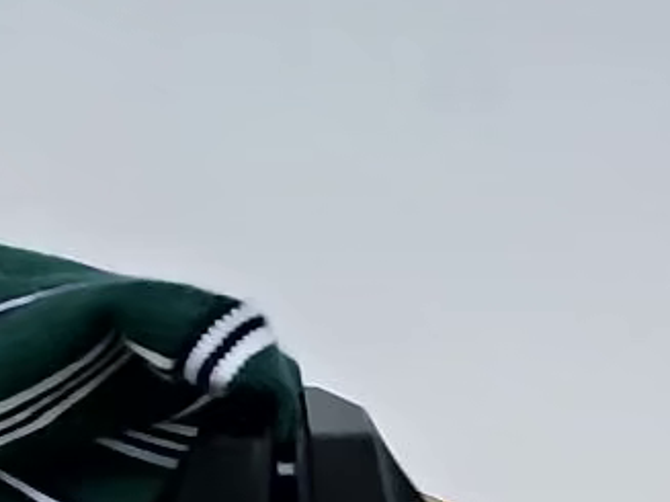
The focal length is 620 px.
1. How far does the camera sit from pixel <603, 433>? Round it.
Roughly 22 inches.
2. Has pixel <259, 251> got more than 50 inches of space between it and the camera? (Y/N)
N.
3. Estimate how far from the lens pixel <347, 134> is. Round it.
Roughly 21 inches.
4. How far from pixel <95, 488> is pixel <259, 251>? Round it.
Roughly 20 inches.
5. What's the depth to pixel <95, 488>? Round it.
Roughly 3 inches.
